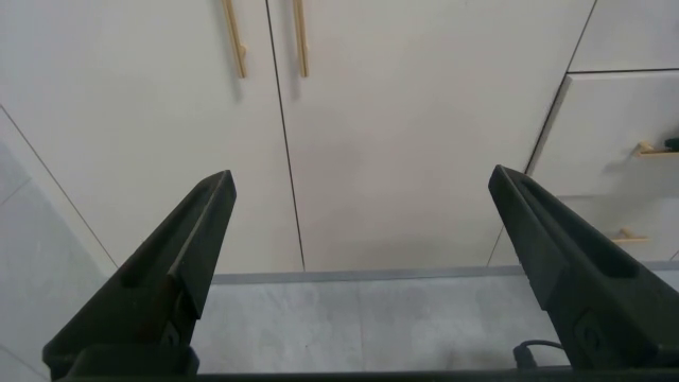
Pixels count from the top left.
### Depth of pixel (504, 329) from the viewer?
[A] 2.536 m [B] 0.391 m [C] 0.729 m [D] 1.360 m
C

### What's the depth of the pale cupboard doors near (424, 127) in this frame?
[A] 0.153 m [B] 0.278 m [C] 0.507 m [D] 0.923 m
C

### whether pixel (625, 243) is farther from the viewer than pixel (197, 64)
[A] Yes [B] No
A

### Guess how far pixel (437, 236) is from the lens.
[A] 1.188 m [B] 0.663 m [C] 3.810 m [D] 2.127 m
B

